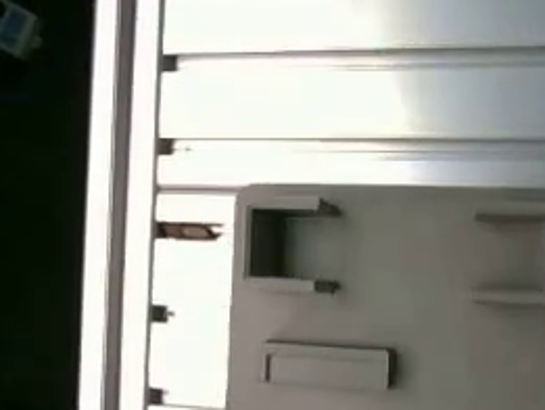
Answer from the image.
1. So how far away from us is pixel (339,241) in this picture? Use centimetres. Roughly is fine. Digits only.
37
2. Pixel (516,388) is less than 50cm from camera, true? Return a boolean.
True
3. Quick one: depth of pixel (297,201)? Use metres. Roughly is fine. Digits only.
0.34
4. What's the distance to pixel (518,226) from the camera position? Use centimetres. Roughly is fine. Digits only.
35
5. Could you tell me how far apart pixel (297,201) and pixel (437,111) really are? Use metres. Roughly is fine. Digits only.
0.08
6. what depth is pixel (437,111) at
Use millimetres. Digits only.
367
